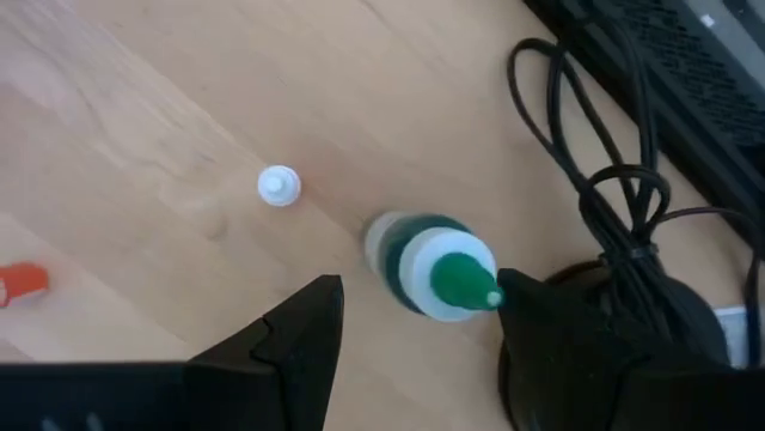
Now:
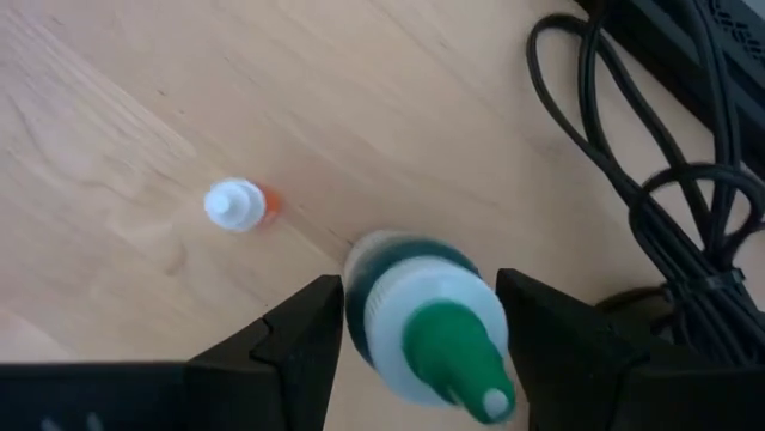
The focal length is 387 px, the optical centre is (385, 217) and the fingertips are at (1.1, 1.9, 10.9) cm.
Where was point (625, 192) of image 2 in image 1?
[577, 183]
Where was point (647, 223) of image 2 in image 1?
[590, 207]
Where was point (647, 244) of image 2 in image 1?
[590, 223]
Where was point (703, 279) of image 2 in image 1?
[629, 251]
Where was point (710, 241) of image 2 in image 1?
[636, 223]
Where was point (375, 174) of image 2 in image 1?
[383, 164]
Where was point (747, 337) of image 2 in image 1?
[658, 294]
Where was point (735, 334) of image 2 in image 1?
[649, 291]
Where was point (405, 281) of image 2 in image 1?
[428, 244]
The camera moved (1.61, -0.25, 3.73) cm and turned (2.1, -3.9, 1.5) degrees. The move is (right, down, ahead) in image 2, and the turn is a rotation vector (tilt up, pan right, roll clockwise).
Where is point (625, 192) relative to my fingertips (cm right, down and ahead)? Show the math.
In image 1: (577, 183)
Lens distortion: small
With the camera's turn undone = (577, 183) rotated by (-2.1, 3.9, -1.5) degrees = (610, 191)
Shift in x = 610 − 625 = -15 px
Pixels from centre = 610 − 385 = 225 px
Depth = (focal length × move right − pixels from centre × move ahead) ÷ shift = (387 × 1.61 − 225 × 3.73) ÷ (-15) = (623.07 − 839.25) ÷ (-15) = -216.18 ÷ (-15) = 14.4 cm
Right of the camera = (x − centre x) × depth ÷ focal length = (625 − 385) × 14.4 ÷ 387 = 8.9 cm
Down from the camera = (y − centre y) × depth ÷ focal length = (192 − 217) × 14.4 ÷ 387 = -0.9 cm
Offset = (right, down, depth) − fingertips = (8.9, -0.9, 14.4) − (1.1, 1.9, 10.9) = (7.8, -2.8, 3.5) cm
Between the fingers? no
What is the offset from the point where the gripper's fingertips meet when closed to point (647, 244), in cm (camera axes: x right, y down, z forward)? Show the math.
In image 1: (590, 223)
Lens distortion: small
With the camera's turn undone = (590, 223) rotated by (-2.1, 3.9, -1.5) degrees = (626, 232)
Shift in x = 626 − 647 = -21 px
Pixels from centre = 626 − 385 = 241 px
Depth = (focal length × move right − pixels from centre × move ahead) ÷ shift = (387 × 1.61 − 241 × 3.73) ÷ (-21) = (623.07 − 898.93) ÷ (-21) = -275.86 ÷ (-21) = 13.1 cm
Right of the camera ≈ 9.0 cm
Down from the camera ≈ 1.0 cm
Offset = (right, down, depth) − fingertips = (9.0, 1.0, 13.1) − (1.1, 1.9, 10.9) = (7.9, -0.9, 2.2) cm
Between the fingers? no
